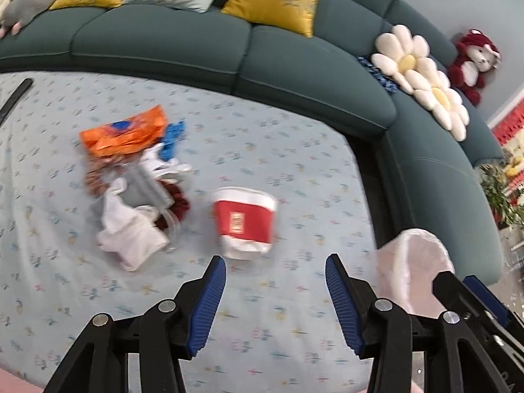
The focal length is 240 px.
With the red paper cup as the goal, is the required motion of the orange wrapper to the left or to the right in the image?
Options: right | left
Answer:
right
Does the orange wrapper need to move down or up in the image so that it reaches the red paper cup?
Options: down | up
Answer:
down
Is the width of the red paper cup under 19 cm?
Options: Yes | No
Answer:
Yes
